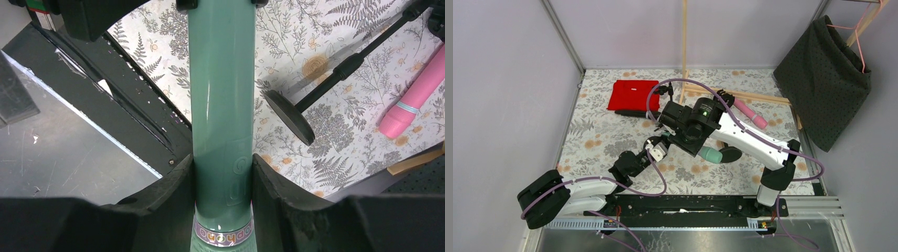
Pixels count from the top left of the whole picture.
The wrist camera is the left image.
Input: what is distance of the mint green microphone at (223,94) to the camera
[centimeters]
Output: approx. 10.6 centimeters
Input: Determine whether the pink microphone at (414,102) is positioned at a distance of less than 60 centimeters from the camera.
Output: yes
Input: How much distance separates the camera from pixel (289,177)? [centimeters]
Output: approx. 54.2 centimeters
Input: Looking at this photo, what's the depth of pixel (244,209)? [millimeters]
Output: approx. 126 millimeters
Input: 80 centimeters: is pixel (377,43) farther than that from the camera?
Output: no
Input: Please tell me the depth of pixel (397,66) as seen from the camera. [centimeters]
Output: approx. 40.7 centimeters
